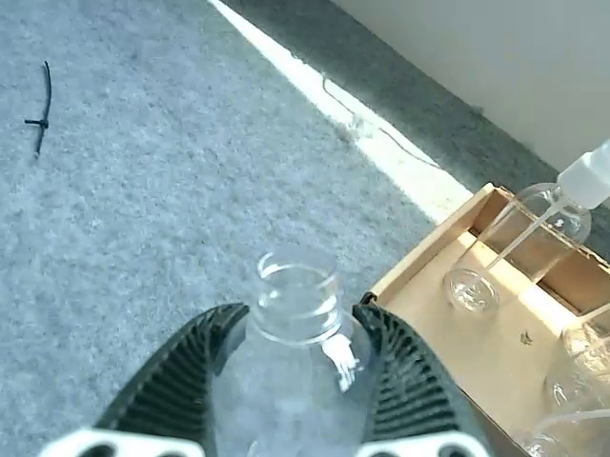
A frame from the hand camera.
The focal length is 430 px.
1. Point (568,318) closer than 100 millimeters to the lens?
no
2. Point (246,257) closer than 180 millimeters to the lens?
no
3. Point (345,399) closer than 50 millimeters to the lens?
no
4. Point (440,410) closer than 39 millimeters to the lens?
no
